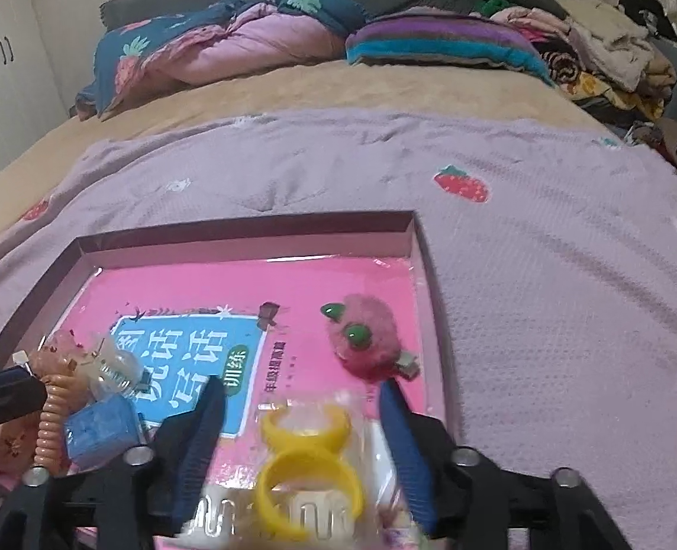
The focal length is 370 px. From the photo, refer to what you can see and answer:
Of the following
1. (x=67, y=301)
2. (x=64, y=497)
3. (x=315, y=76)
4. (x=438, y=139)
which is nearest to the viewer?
(x=64, y=497)

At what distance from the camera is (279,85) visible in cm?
81.6

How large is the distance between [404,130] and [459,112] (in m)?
0.167

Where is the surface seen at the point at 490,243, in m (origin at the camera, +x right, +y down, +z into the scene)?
(0.119, -0.026, 0.266)

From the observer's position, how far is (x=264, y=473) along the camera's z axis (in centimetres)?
11.1

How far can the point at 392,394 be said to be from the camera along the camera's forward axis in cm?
11.0

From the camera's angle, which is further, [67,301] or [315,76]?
[315,76]

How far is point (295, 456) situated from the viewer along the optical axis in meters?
0.118

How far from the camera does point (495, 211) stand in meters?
0.299

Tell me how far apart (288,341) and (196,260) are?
122mm

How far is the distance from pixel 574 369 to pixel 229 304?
228mm

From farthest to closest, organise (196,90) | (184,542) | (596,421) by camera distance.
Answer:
(196,90) > (596,421) > (184,542)

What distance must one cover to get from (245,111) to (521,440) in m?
0.703

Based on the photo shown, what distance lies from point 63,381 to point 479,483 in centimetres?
21.6

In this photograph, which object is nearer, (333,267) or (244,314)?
(244,314)

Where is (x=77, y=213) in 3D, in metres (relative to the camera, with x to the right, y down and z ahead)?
(-0.327, -0.084, 0.370)

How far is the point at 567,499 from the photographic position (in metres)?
0.057

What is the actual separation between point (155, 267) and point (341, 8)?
112.8cm

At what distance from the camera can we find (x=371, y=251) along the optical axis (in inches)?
10.51

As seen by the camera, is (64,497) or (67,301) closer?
(64,497)

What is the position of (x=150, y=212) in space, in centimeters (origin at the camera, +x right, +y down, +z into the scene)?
(-20.1, -7.0, 35.0)

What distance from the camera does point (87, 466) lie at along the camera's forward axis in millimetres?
137

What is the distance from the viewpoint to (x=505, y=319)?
21.1cm
